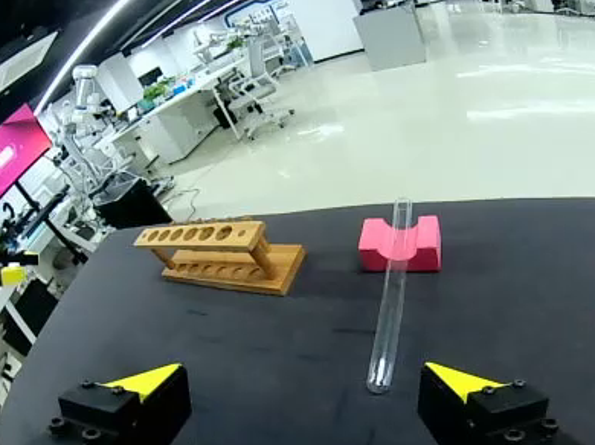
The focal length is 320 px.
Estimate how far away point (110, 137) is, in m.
3.321
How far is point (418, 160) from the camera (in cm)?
184.1
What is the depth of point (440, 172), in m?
1.692
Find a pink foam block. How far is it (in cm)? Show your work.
Location: (421, 255)
Opposite edges: (359, 243), (440, 243)
Apparent span = 440 - 359 = 81 px
Real span: about 8.1 cm
Distance = focal length * real span / apparent span = 320 * 8.1 / 81 = 32.0 cm
